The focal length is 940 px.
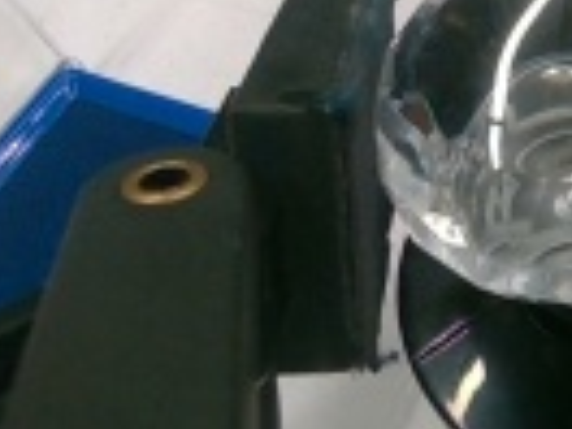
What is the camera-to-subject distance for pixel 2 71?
0.969 feet

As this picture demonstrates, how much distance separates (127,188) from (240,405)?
2.7cm

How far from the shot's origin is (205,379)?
0.062 m

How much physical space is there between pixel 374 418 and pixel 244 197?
0.160 m

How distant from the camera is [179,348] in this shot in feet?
0.213

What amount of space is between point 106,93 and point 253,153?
204 millimetres

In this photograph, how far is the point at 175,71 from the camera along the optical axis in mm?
301

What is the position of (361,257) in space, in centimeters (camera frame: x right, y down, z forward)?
(0.7, 0.4, 8.8)

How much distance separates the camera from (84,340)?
0.219ft

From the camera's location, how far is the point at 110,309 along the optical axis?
0.069m

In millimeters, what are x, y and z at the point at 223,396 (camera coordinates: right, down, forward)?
(-3, 11, 61)

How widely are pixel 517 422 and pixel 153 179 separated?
0.048 m

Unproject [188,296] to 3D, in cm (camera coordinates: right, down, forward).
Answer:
(-0.6, 0.5, 6.9)

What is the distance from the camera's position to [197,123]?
0.882ft

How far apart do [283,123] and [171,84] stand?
8.76 inches

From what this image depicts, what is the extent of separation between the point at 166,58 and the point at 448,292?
0.693ft

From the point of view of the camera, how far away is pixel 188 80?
298 millimetres

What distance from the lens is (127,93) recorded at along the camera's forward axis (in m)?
0.278
